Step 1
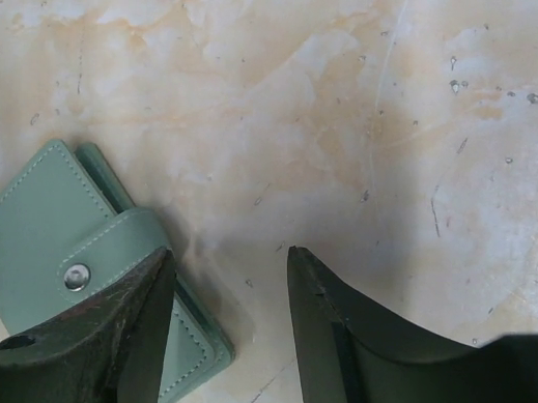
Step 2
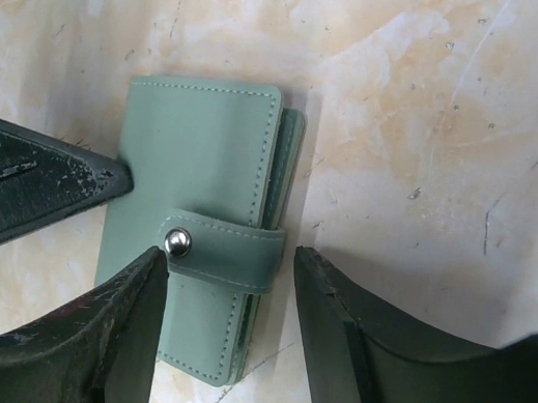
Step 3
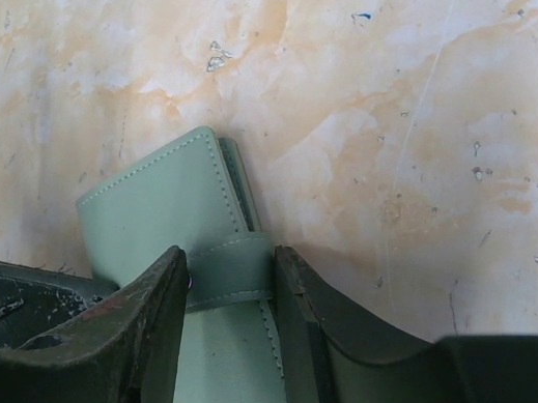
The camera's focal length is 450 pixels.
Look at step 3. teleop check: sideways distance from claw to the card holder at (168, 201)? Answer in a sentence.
Measured left/right from the fingertips, the card holder at (168, 201) sits 2.4 centimeters left.
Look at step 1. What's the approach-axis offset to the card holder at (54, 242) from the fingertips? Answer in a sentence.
Projected onto the approach axis, the distance from the fingertips to the card holder at (54, 242) comes to 1.5 centimeters.
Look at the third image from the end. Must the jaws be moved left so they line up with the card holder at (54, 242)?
yes
